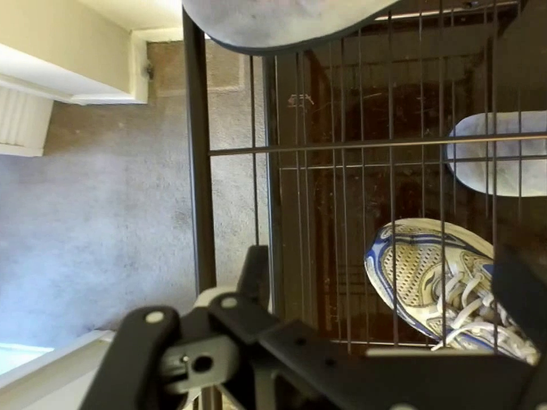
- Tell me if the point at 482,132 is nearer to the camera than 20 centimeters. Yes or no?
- No
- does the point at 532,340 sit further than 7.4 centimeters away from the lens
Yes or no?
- Yes
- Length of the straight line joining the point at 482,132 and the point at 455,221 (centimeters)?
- I'd say 12.4 centimeters.
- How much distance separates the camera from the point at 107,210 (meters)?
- It's 1.581 meters away.
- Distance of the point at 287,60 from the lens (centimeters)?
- Looks like 58.1 centimeters.
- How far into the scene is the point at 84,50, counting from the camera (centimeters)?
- Close to 122.5 centimeters.
